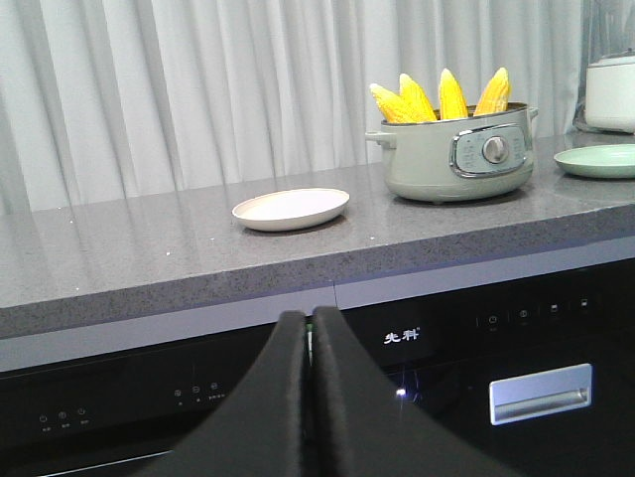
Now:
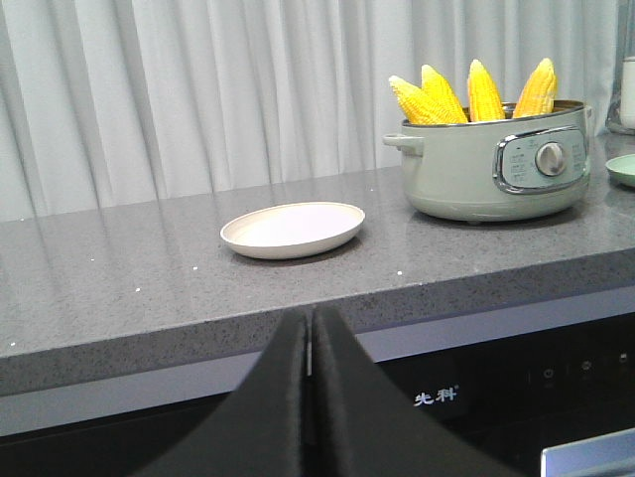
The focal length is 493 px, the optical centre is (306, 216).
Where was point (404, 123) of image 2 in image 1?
[383, 122]
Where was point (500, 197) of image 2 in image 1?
[456, 180]
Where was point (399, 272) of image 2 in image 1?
[371, 238]
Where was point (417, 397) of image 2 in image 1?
[386, 337]
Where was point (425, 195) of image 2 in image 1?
[398, 180]
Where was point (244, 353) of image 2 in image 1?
[252, 298]
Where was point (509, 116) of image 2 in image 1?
[470, 116]
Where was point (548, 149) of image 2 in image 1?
[492, 142]
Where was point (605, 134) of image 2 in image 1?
[573, 132]
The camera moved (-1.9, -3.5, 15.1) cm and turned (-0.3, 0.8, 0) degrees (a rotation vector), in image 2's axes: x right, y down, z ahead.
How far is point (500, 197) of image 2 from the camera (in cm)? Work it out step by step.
In image 1: (456, 180)
Lens distortion: small
Corrected for the turn = (456, 180) rotated by (0.3, -0.8, 0) degrees = (449, 178)
Disparity in x = 449 - 500 = -51 px
Pixels from centre = 449 - 306 = 143 px
Depth = (focal length × move right - pixels from centre × move ahead) / disparity = (493 × (-1.9) - 143 × 15.1) / (-51) = (-936.7 - 2159.3) / (-51) = -3096 / (-51) = 60.7 cm
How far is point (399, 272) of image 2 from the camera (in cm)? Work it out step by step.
In image 1: (371, 238)
Lens distortion: small
Corrected for the turn = (371, 238) rotated by (0.3, -0.8, 0) degrees = (364, 235)
Disparity in y = 235 - 272 = -37 px
Pixels from centre = 235 - 216 = 19 px
Depth = (focal length × move down - pixels from centre × move ahead) / disparity = (493 × (-3.5) - 19 × 15.1) / (-37) = (-1725.5 - 286.9) / (-37) = -2012.4 / (-37) = 54.4 cm
